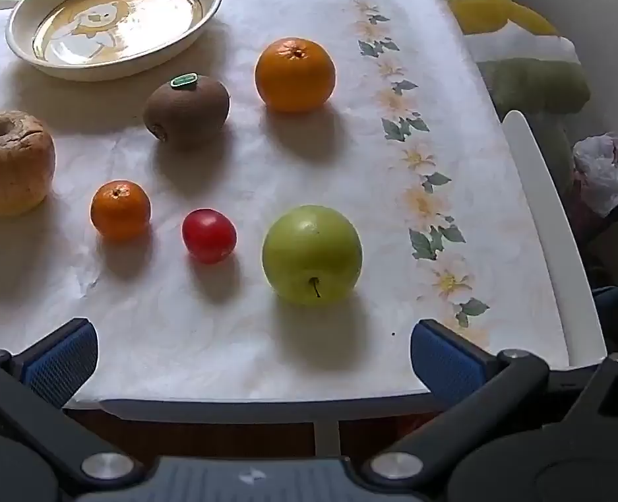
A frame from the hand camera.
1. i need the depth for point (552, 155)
around 677 mm
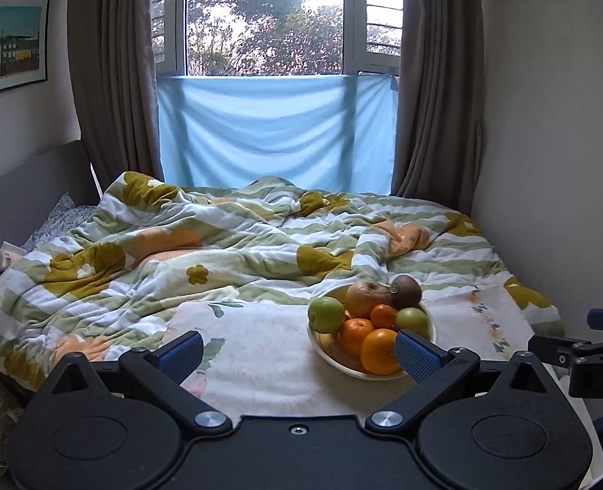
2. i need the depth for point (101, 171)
around 1338 mm
